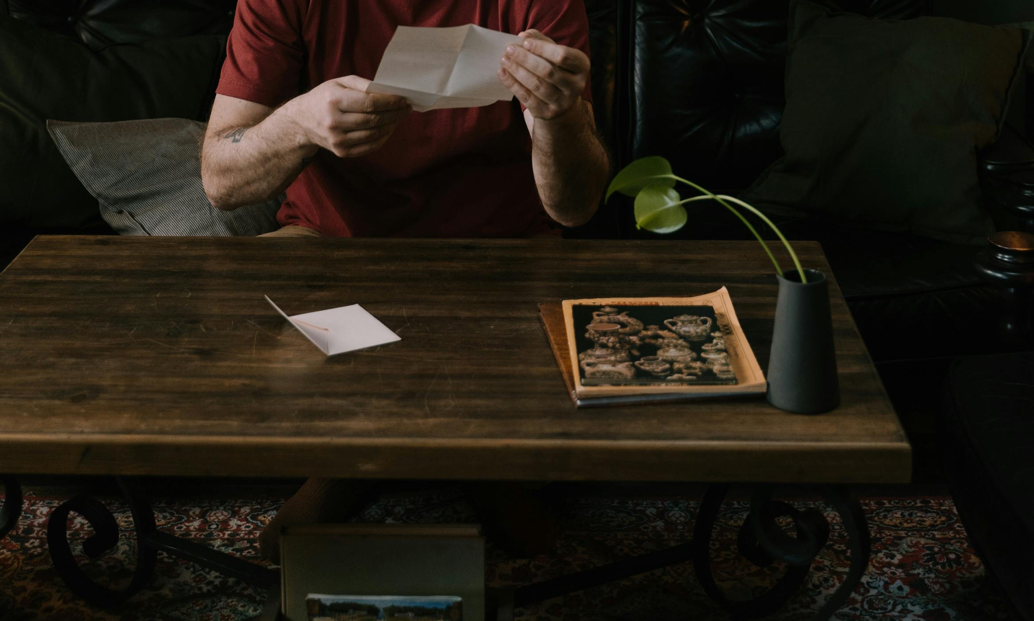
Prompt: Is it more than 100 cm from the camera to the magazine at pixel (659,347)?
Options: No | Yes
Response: Yes

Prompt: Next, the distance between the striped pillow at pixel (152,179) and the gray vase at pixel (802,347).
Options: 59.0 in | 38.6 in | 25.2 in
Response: 59.0 in

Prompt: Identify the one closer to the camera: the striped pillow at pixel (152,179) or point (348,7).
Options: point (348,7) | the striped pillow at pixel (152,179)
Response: point (348,7)

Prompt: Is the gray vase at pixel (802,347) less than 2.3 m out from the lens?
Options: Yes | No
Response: Yes

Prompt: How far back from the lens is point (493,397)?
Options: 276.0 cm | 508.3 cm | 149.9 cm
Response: 149.9 cm

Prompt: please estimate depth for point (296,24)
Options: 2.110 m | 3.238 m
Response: 2.110 m

